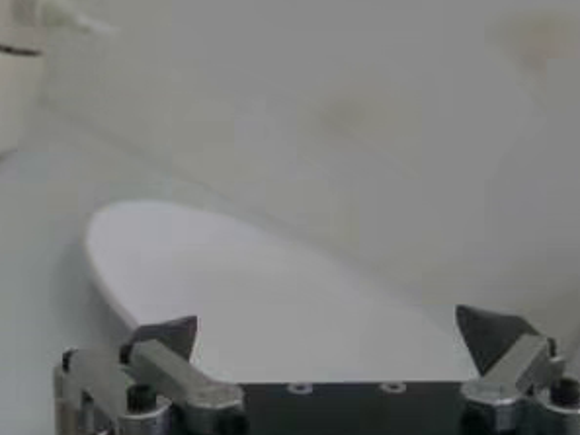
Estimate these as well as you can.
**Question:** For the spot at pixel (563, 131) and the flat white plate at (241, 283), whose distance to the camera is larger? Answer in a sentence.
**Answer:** Between the spot at pixel (563, 131) and the flat white plate at (241, 283), the more distant from the lens is the spot at pixel (563, 131).

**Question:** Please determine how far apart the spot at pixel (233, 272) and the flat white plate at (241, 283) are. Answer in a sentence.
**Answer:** The direct distance between the spot at pixel (233, 272) and the flat white plate at (241, 283) works out to 14 millimeters.

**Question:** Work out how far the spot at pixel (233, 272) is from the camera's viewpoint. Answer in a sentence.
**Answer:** Seen from the camera, the spot at pixel (233, 272) lies at a depth of 493 millimeters.

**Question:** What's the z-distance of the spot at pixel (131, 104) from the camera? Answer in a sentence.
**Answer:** The z-distance from the camera to the spot at pixel (131, 104) is 730 millimeters.

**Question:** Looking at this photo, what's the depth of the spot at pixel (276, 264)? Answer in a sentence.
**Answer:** From where the picture was taken, the spot at pixel (276, 264) is about 542 millimeters away.

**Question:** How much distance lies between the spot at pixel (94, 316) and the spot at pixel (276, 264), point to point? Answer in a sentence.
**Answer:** A straight line from the spot at pixel (94, 316) to the spot at pixel (276, 264) would be 217 millimeters long.

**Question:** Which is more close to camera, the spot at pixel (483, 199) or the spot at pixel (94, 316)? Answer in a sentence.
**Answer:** Between the spot at pixel (483, 199) and the spot at pixel (94, 316), the one more in the foreground is the spot at pixel (94, 316).

